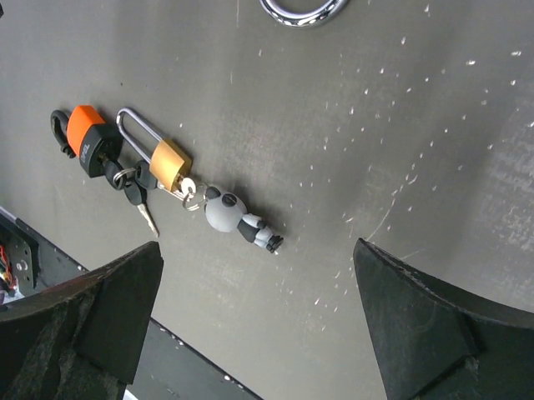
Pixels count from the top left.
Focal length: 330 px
Which is farther from the gripper's fingertips, the orange-and-black padlock at (84, 137) or the large brass padlock at (169, 162)?
the orange-and-black padlock
If we drive the gripper forward 17 cm, do the fingertips stop short of the point where they'd be even with the thin shackle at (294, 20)?
nope
In the wrist camera image, does the orange-and-black padlock at (84, 137) need to be moved right or left to be at the thin shackle?
right
Image-space vertical direction needed to move the thin shackle onto the orange-and-black padlock at (84, 137): up or down?
down
